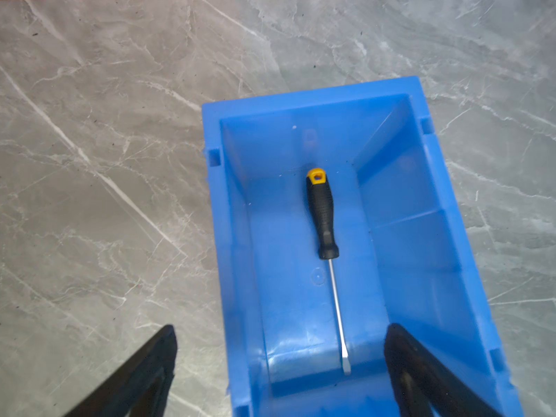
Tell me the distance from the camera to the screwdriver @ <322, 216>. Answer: 23.3cm
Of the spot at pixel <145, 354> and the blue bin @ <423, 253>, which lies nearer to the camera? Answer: the spot at pixel <145, 354>
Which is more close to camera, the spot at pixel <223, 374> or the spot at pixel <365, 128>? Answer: the spot at pixel <365, 128>
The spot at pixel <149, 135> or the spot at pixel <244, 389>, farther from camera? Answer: the spot at pixel <149, 135>
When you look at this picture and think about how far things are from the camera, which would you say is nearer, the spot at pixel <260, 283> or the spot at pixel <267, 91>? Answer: the spot at pixel <260, 283>
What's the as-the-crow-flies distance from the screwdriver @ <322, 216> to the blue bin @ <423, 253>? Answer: 9.2cm
